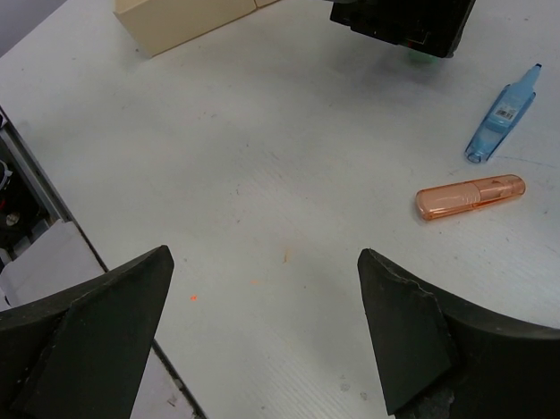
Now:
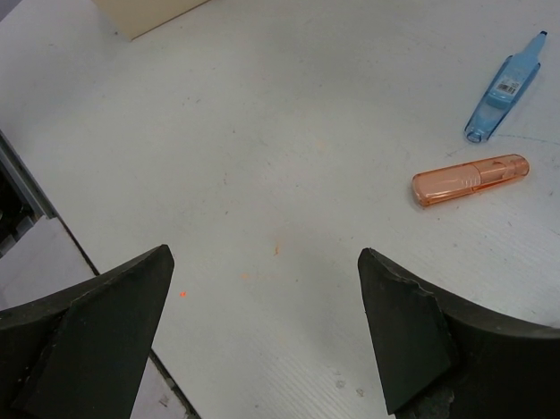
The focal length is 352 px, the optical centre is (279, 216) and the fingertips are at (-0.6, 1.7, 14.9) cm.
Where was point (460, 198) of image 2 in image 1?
[461, 213]
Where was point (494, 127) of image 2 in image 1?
[493, 149]
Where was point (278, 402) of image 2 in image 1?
[284, 404]
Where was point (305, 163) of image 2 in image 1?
[315, 177]
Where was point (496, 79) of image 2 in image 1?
[494, 106]
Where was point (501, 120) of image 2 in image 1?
[499, 143]
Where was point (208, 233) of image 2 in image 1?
[220, 240]
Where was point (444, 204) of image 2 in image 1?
[445, 218]
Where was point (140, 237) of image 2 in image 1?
[152, 241]
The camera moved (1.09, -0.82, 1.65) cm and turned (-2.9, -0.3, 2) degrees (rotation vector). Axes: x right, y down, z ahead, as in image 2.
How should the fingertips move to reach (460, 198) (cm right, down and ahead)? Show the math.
In image 1: (461, 213)
Lens distortion: small
Without the rotation = (461, 213) rotated by (2.9, 0.3, -2) degrees = (463, 189)
Disparity in y = 189 - 198 = -9 px, too small to triangulate
Depth by eye ≈ 27.9 cm
Right of the camera ≈ 14.5 cm
Down from the camera ≈ -1.5 cm
From the fingertips = (right, down, depth) - fingertips = (14.5, -1.5, 27.9) - (-0.6, 1.7, 14.9) = (15.1, -3.2, 13.0) cm
Would the fingertips close on that exact spot? no
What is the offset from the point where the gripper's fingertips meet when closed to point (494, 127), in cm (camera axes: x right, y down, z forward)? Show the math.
In image 1: (493, 149)
Lens distortion: small
Without the rotation = (493, 149) rotated by (2.9, 0.3, -2) degrees = (495, 122)
Disparity in y = 122 - 127 = -5 px, too small to triangulate
Depth by eye ≈ 27.9 cm
Right of the camera ≈ 17.3 cm
Down from the camera ≈ -7.2 cm
From the fingertips = (right, down, depth) - fingertips = (17.3, -7.2, 27.9) - (-0.6, 1.7, 14.9) = (17.9, -8.9, 13.0) cm
Would the fingertips close on that exact spot? no
